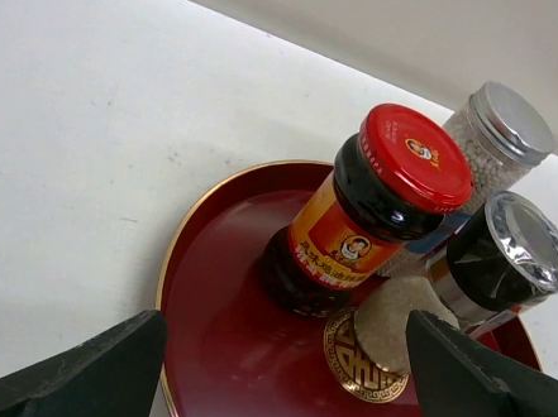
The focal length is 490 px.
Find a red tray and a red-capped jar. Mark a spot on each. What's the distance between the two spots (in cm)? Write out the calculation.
Red tray: at (285, 415), depth ~ 28.5 cm
Red-capped jar: at (400, 177), depth ~ 22.6 cm
Difference across the image ~ 13.8 cm
Depth difference = 28.5 - 22.6 = 5.9 cm
Total distance = sqrt(difference across the image**2 + depth difference**2) = sqrt(13.8**2 + 5.9**2) = 15.0 cm
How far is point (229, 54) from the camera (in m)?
0.450
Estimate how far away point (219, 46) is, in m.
0.450
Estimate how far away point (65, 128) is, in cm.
32.0
